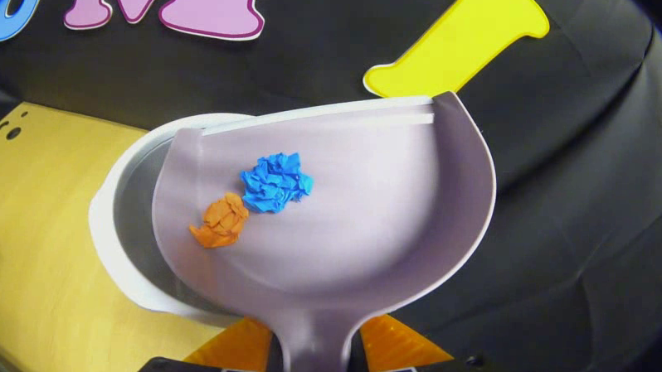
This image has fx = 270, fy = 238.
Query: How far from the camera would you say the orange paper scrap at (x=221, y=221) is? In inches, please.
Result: 6.6 inches.
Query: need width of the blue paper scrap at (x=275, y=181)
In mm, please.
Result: 45 millimetres.
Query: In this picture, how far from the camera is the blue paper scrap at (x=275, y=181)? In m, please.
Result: 0.169 metres.
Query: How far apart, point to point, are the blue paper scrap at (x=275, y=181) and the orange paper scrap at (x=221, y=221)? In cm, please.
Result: 4.8 centimetres.
